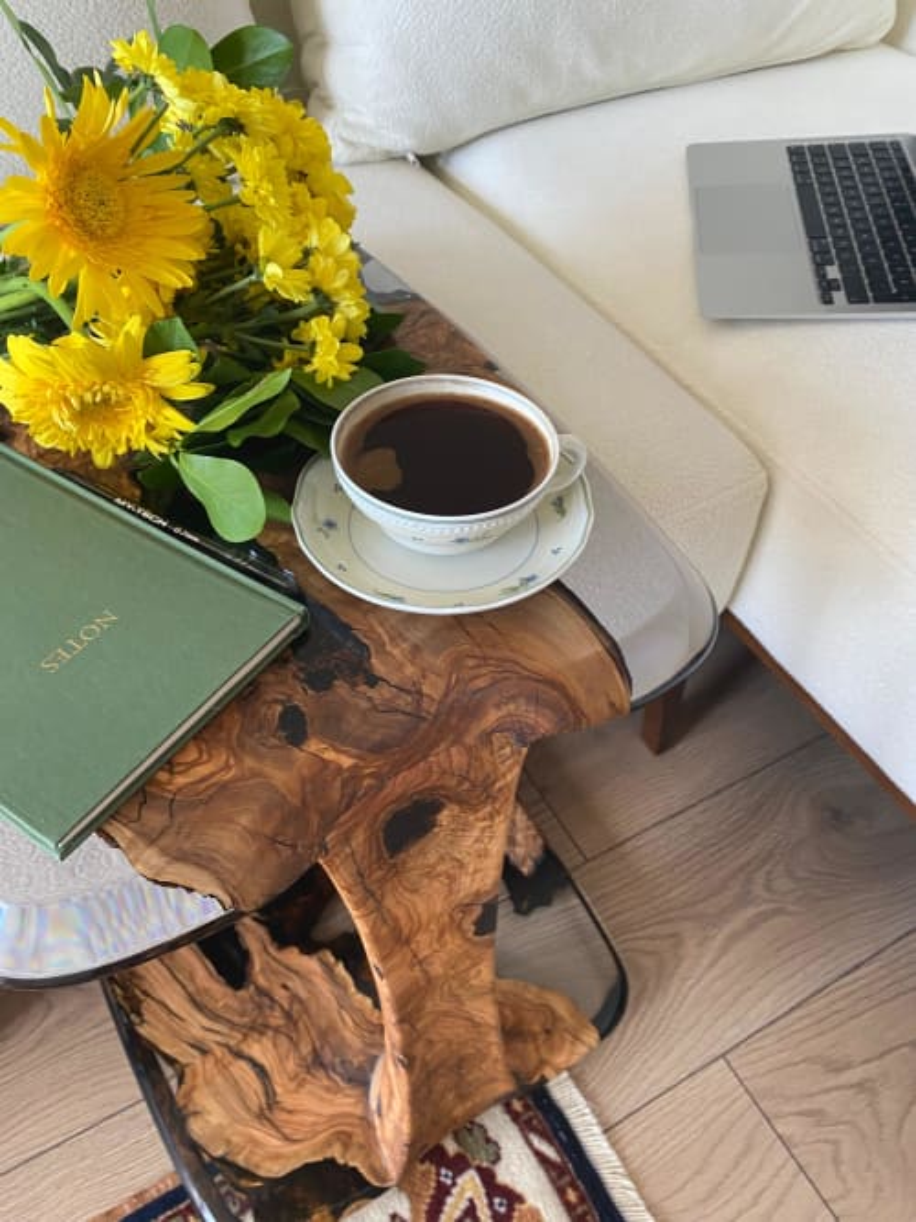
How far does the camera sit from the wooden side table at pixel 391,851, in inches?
Somewhere near 31.6 inches.
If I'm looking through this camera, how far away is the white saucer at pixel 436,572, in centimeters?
The camera is 79.0 centimeters from the white saucer at pixel 436,572.
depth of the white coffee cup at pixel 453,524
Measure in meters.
Its depth is about 0.758 meters.
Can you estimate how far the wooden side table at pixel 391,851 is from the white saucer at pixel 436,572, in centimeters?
Roughly 14.6 centimeters.
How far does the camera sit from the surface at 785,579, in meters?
Depth: 1.103 meters.
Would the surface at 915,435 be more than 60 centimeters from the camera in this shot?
Yes
